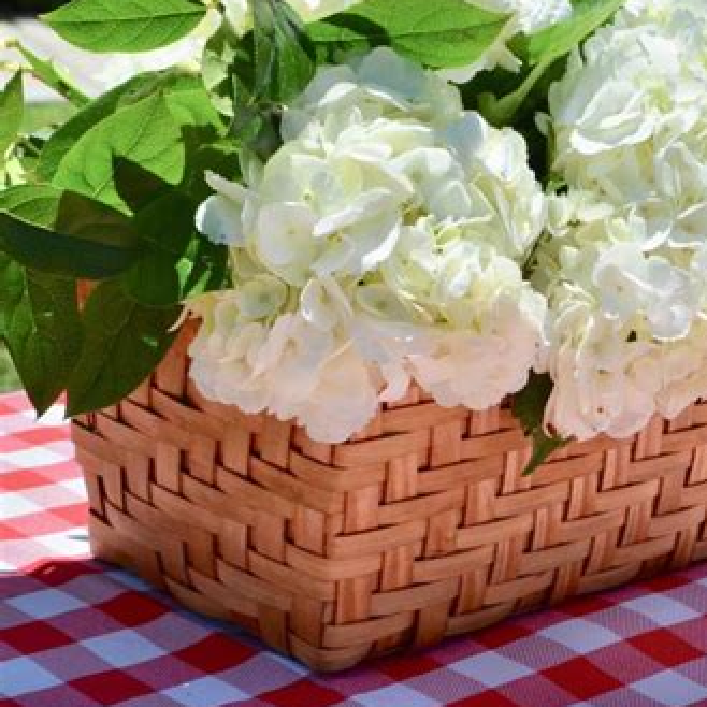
The green leaf near (x=415, y=26) has a depth from the camera of one hundred fifty-four centimetres.
Seen from the camera, the woven wicker basket near (x=396, y=512) lies at a depth of one hundred sixty centimetres.
In the real scene, the white flower cluster near (x=682, y=207) and the woven wicker basket near (x=396, y=512) are separated by twenty-one centimetres, point to point.
